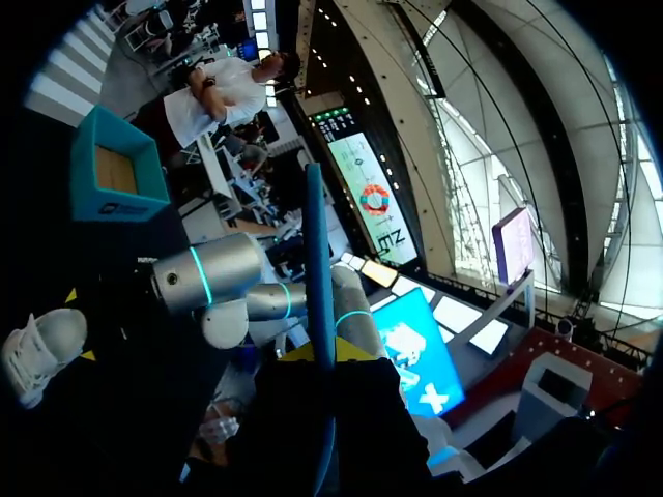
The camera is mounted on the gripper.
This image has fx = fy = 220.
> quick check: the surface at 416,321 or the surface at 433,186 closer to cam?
the surface at 416,321
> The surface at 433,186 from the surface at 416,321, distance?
501cm
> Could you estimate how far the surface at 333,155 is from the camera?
627cm
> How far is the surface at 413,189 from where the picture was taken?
549cm
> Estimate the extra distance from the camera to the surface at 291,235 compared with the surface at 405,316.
336cm
